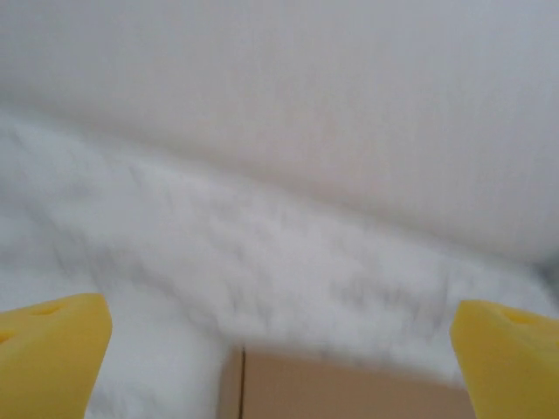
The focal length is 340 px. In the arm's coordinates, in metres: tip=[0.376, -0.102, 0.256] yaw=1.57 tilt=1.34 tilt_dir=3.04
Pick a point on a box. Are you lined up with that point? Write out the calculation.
Box: pixel (265, 386)
Going straight down, the gripper lands: below the picture
Gap right in the picture ~ 0.078 m
Gap up in the picture ~ 0.058 m
Picture right, in the arm's axes = (cos(yaw), sin(yaw)) = (cos(1.57), sin(1.57)) = (0.001, 1.000)
Picture up, in the arm's axes = (-sin(yaw), cos(yaw)) = (-1.000, 0.001)
Move = gap right * picture right + gap up * picture up = 0.078 * (0.001, 1.000) + 0.058 * (-1.000, 0.001) = (-0.058, 0.078) m
Target = tip + move = (0.376, -0.102) + (-0.058, 0.078) = (0.318, -0.024) m
Distance to move = sqrt((-0.058)**2 + 0.078**2) = 0.097 m
Lined up (within 0.02 m)? 0.097 >= 0.02, so no
